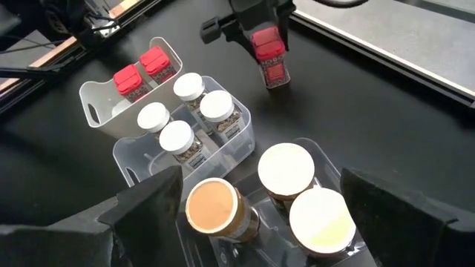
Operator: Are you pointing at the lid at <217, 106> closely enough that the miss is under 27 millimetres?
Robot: no
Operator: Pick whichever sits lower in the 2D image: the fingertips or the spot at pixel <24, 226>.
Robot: the spot at pixel <24, 226>
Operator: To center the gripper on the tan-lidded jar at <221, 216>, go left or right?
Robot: left
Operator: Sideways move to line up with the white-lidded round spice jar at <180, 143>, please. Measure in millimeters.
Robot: left 86 millimetres
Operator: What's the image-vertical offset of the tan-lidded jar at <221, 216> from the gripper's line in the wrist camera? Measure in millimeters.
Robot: down 105 millimetres
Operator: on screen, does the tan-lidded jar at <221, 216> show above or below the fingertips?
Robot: below
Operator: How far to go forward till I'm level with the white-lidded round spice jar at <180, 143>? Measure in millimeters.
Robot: 187 millimetres
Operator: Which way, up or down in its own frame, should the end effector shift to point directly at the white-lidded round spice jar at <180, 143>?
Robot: down
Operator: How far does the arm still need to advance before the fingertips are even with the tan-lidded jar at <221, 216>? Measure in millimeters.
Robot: 100 millimetres
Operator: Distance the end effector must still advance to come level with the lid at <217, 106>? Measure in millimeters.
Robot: 215 millimetres
